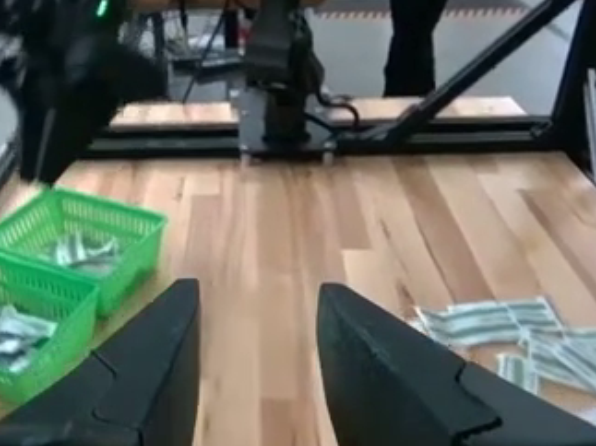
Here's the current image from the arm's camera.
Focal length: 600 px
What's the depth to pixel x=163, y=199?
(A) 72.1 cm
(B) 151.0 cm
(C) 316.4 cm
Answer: A
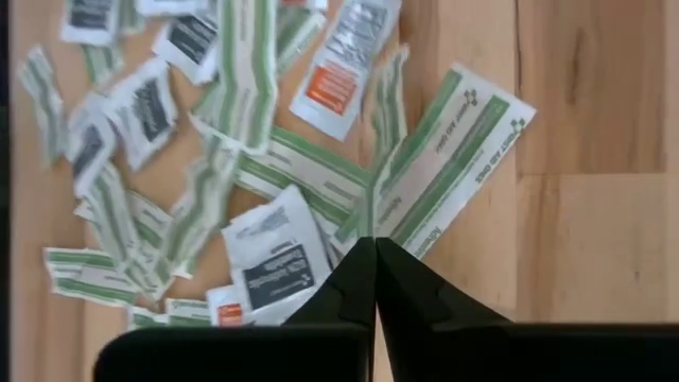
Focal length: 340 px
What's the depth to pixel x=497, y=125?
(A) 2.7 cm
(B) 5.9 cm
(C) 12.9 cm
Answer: C
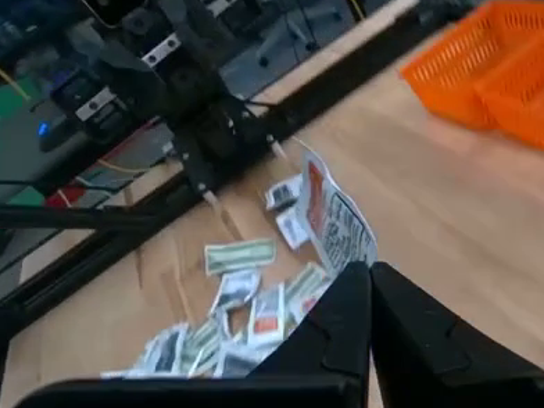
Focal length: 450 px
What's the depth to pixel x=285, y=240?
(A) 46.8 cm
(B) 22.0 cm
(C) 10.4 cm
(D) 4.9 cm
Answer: A
